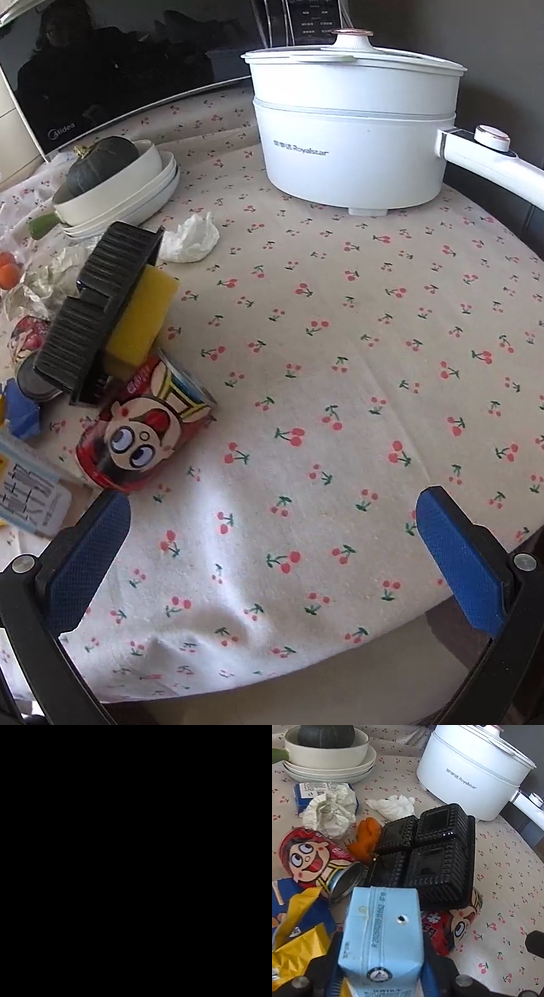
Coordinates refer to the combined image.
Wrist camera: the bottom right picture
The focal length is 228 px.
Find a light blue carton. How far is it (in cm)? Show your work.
Position in the image: (381, 941)
Opposite edges: (338, 956), (424, 960)
Size in the image = sqrt((424 - 338)^2 + (960 - 956)^2) = 86 px
Actual size: about 3.8 cm
Depth = focal length * actual size / size in the image = 228 * 3.8 / 86 = 10.1 cm
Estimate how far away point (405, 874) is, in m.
0.215
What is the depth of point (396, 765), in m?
0.488
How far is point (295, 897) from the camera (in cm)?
18.4
